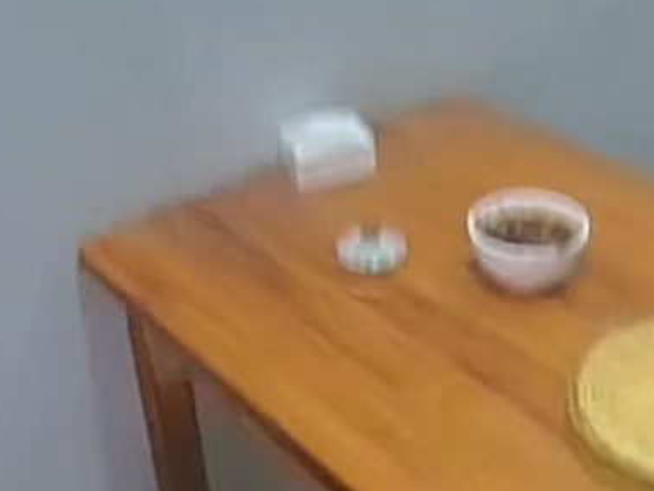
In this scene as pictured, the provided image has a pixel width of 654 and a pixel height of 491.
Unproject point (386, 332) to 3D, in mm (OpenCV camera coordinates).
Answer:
(58, 85, 1160)

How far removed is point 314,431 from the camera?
1040 mm

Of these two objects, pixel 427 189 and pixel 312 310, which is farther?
pixel 427 189

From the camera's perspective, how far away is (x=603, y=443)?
99.2cm

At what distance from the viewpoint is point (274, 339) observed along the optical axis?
1151mm

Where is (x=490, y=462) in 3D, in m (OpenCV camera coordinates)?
(0.135, 0.179, 0.984)

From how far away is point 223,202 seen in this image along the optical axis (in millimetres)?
1402

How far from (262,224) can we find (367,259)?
0.145 m

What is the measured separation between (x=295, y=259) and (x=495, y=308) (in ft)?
0.785

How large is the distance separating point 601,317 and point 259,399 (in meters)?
0.344

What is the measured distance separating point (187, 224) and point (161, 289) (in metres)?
0.154

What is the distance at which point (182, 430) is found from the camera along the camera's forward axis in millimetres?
1472

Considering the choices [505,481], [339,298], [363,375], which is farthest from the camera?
[339,298]

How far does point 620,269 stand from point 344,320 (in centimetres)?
29.5

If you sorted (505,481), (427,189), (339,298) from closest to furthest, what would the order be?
(505,481), (339,298), (427,189)

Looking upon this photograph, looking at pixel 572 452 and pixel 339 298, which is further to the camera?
pixel 339 298

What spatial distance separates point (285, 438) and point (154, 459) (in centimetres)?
49.1

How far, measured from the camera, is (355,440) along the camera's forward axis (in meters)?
1.028

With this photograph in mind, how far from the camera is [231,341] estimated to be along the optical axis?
1.149 metres

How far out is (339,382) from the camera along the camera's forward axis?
3.584ft

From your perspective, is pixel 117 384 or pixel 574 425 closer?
pixel 574 425

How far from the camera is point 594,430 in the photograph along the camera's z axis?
3.303ft

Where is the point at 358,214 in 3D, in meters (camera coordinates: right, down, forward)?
(0.037, -0.036, 1.372)
